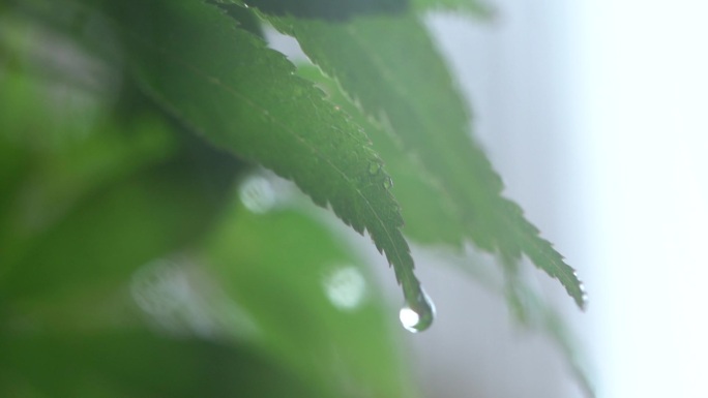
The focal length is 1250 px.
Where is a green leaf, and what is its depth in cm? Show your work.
Pixel: (425, 126)
Endpoints: (267, 14), (581, 306)
Size in pixels = √((581 - 267)² + (306 - 14)²) = 429 px
Real size ≈ 4.6 cm
Depth = focal length · real size / size in pixels = 1250 · 4.6 / 429 = 13.4 cm
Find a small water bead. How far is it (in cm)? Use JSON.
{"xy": [417, 313], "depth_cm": 12.0}
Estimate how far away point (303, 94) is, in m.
0.11
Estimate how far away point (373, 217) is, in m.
0.11
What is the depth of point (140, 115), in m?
0.17
